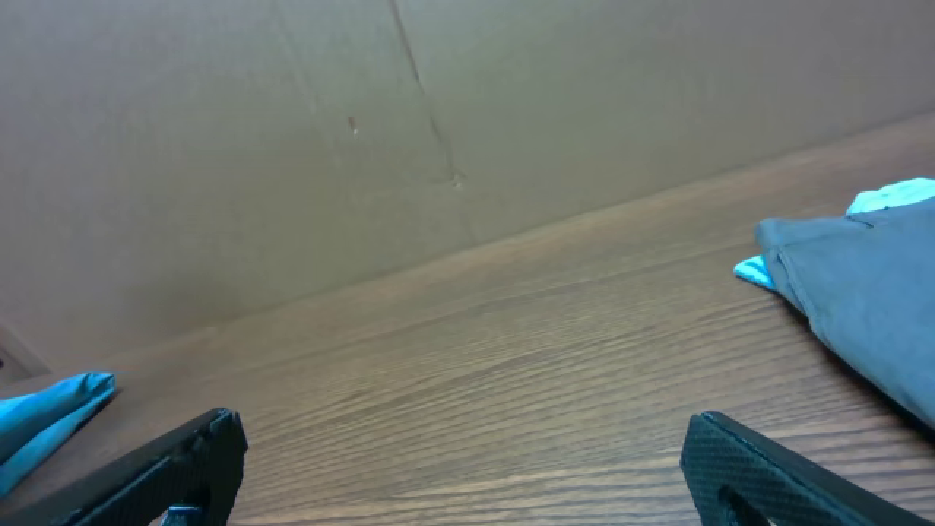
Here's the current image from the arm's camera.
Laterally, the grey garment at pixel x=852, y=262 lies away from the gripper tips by 25 cm to the right.
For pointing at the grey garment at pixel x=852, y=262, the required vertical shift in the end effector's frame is down.
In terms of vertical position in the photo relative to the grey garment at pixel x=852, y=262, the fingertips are further down.
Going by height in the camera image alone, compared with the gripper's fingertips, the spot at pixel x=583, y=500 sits lower.
